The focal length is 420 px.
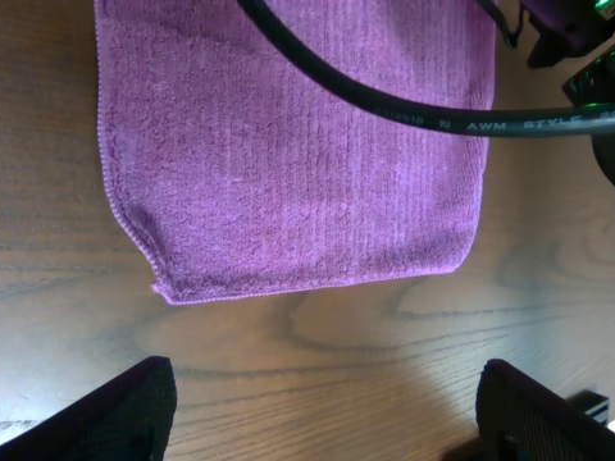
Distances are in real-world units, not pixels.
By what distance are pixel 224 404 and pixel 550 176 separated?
0.388 meters

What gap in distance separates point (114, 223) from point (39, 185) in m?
0.038

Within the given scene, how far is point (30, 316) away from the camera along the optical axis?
20.4 centimetres

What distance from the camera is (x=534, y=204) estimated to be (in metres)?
0.417

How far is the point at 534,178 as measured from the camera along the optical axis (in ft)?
1.357

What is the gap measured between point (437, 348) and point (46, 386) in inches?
11.26

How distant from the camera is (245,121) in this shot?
0.826ft

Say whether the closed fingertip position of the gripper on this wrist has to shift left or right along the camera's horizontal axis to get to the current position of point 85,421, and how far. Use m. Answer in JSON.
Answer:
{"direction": "left", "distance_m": 0.037}

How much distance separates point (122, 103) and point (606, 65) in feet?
0.696

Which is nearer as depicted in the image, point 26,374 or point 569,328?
point 26,374

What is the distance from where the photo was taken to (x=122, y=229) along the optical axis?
222 mm

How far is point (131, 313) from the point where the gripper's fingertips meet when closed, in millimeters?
165

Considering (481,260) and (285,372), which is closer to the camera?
(285,372)

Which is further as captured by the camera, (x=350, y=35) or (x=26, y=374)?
(x=350, y=35)

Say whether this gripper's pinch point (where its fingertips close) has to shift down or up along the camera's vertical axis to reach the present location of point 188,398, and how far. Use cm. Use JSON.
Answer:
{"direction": "down", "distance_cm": 6.6}

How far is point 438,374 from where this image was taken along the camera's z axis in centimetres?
36.2

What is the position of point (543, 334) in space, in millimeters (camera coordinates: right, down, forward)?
(262, 116, 449)

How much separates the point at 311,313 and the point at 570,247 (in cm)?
34.8

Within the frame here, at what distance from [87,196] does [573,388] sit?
1.841ft

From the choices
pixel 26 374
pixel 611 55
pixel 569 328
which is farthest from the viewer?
pixel 569 328

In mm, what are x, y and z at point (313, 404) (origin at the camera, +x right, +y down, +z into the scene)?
(4, 123, 294)

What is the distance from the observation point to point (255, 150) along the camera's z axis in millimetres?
257

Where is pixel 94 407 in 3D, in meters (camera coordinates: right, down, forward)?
(-0.035, 0.029, 0.069)

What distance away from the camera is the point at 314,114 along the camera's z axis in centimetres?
27.6

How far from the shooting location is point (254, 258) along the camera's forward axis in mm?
262

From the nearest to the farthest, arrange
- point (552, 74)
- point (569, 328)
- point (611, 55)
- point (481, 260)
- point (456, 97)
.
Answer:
point (611, 55) → point (456, 97) → point (481, 260) → point (552, 74) → point (569, 328)

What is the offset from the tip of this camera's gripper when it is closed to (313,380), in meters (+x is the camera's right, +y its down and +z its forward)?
(0.002, 0.072, 0.198)
